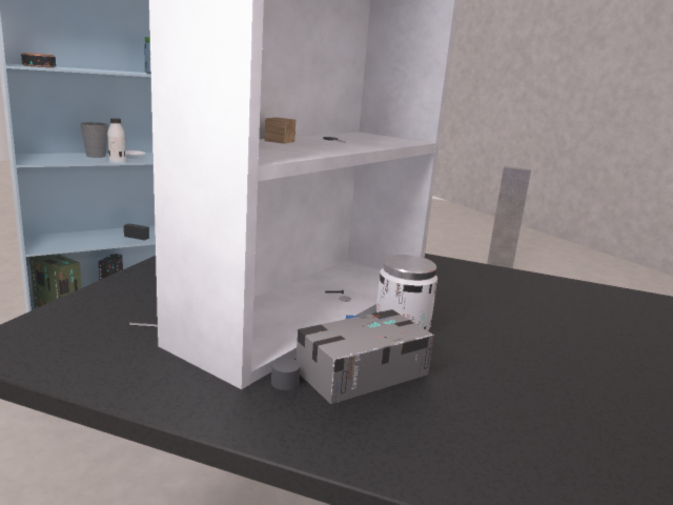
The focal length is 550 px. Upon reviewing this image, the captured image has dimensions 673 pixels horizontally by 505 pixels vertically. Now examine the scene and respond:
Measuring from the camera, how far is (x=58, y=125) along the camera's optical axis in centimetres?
172.0

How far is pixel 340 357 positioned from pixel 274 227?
0.33 metres

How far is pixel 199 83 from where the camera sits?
61.6 cm

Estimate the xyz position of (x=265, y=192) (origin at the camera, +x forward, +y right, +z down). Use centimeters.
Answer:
(87.6, -11.2, -9.6)

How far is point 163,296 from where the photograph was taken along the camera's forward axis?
2.427ft

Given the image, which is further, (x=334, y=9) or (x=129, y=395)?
(x=334, y=9)

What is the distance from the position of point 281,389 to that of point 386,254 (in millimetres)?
451

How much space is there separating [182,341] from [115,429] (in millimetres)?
145

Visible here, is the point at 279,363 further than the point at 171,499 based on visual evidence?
No

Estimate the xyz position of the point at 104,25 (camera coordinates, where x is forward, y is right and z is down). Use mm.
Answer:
(1704, -713, -697)

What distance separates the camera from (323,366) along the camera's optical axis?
0.68 metres

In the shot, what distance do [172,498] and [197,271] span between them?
3.359 ft

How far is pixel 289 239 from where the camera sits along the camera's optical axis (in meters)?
0.96

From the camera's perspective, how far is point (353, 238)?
3.650 feet

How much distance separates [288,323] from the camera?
0.83m

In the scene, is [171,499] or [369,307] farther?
[171,499]

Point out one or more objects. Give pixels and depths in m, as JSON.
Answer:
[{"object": "block", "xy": [280, 129], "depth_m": 0.805}, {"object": "jar", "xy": [408, 287], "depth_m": 0.829}, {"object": "box", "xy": [363, 355], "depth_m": 0.674}, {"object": "cap", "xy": [285, 374], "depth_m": 0.685}]

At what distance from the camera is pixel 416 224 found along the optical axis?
3.356ft
